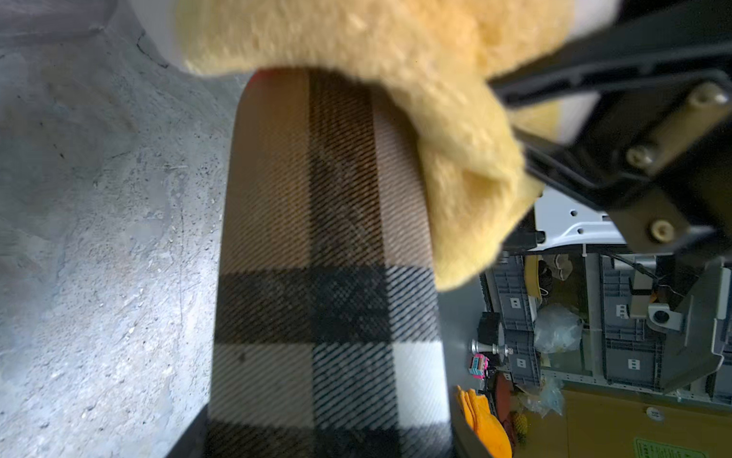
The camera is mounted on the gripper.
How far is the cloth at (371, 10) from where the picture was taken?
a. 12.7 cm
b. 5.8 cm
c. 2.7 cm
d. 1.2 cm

b.

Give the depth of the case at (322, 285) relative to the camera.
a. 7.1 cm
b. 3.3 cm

a.

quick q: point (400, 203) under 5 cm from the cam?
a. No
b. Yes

a.

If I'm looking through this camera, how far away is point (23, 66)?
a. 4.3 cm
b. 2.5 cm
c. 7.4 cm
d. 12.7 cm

d.

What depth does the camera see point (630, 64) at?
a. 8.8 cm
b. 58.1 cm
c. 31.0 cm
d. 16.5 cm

a.

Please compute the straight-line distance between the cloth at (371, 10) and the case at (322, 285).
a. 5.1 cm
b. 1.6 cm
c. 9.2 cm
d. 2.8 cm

a.

